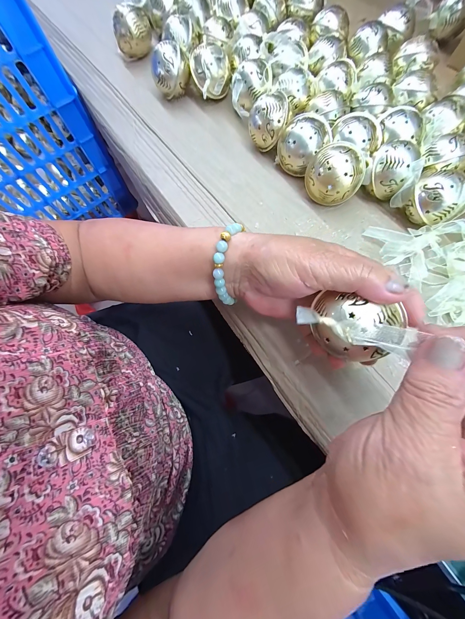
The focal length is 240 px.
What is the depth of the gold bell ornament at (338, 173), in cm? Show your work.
Edges: (334, 142), (334, 206)
True size ≈ 7.3 cm
Size in pixels = 206 − 142 = 64 px
Depth = focal length × true size / size in pixels = 240 × 7.3 / 64 = 27.4 cm
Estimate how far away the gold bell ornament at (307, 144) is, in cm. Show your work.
Edges: (322, 116), (281, 169)
True size ≈ 8.2 cm
Size in pixels = √((322 − 281)² + (169 − 116)²) = 67 px
Depth = focal length × true size / size in pixels = 240 × 8.2 / 67 = 29.4 cm
